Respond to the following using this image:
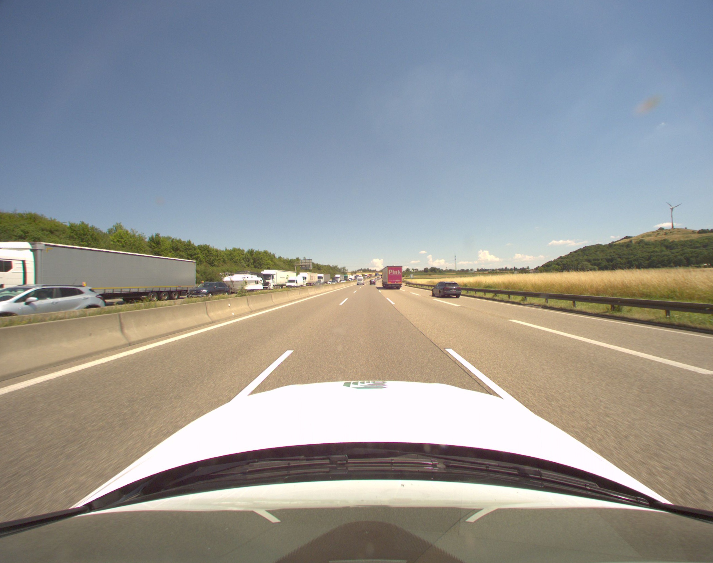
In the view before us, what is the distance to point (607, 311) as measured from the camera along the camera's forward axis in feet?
36.5

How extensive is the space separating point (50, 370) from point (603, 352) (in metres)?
10.7

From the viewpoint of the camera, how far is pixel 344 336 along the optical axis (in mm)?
7428

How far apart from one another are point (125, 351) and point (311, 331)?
433 centimetres

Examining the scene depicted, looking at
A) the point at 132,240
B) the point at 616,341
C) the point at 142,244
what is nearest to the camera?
the point at 616,341

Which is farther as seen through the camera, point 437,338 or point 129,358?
point 437,338

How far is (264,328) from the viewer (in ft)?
29.3

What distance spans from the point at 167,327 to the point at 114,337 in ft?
5.29

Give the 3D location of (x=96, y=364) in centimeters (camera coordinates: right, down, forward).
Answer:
(-506, 159, 508)

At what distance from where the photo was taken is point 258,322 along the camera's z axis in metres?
10.2

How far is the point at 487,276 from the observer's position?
35.0 metres

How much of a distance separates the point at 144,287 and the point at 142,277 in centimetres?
85

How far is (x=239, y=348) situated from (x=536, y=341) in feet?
23.7

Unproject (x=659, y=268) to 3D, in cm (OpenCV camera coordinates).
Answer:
(1468, -55, 1313)

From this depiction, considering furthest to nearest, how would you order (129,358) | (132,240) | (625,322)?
1. (132,240)
2. (625,322)
3. (129,358)

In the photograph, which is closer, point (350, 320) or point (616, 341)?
point (616, 341)

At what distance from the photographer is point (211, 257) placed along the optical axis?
69.1 metres

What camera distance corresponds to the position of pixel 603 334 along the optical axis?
749 cm

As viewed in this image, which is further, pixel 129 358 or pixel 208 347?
pixel 208 347

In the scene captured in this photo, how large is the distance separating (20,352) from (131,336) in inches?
82.4

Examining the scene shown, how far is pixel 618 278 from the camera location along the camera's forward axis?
14.8m

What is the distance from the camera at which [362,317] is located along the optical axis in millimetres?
11186

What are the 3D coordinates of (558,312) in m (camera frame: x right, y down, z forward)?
(9.23, 1.51, 12.52)
